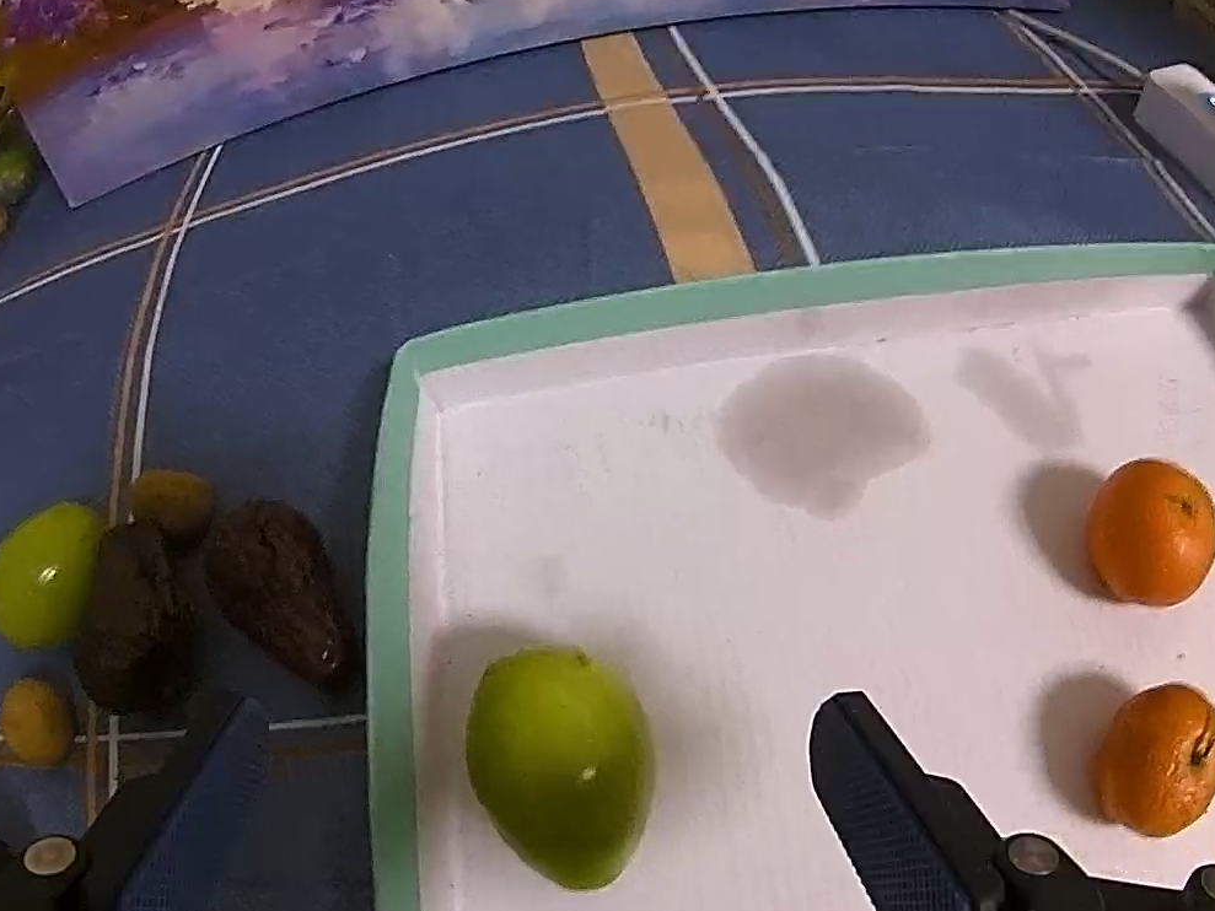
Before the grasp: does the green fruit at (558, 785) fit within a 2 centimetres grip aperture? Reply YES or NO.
NO
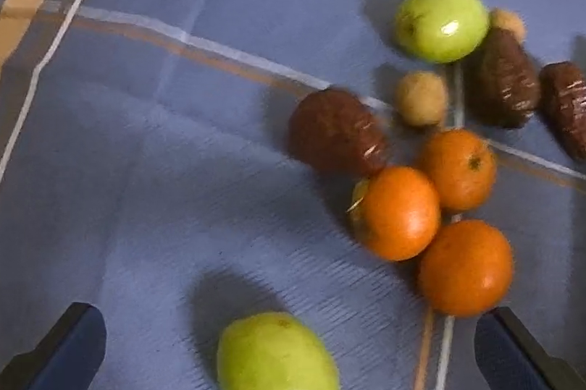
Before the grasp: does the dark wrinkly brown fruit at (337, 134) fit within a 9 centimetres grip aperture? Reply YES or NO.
YES
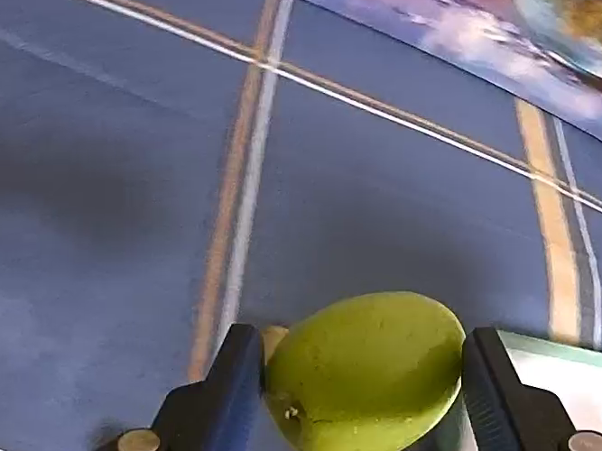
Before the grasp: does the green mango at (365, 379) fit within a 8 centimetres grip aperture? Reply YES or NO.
YES
